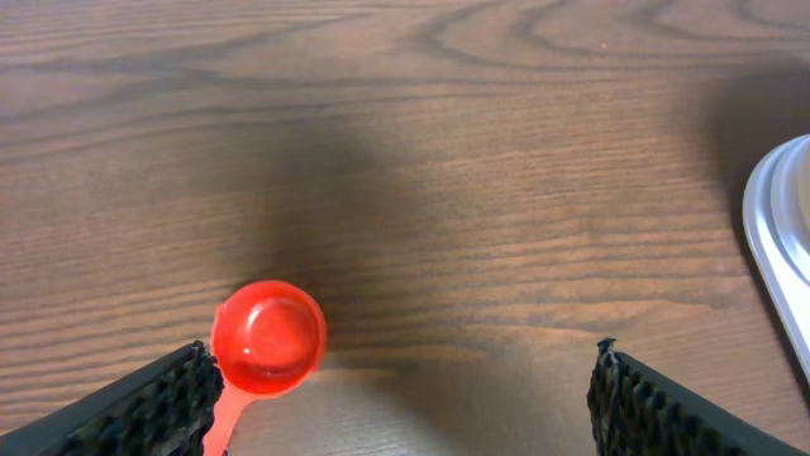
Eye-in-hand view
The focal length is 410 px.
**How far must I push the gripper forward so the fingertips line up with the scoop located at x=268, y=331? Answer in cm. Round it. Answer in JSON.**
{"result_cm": 14}

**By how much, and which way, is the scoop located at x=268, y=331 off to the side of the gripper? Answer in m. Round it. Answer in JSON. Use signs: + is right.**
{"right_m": -0.09}

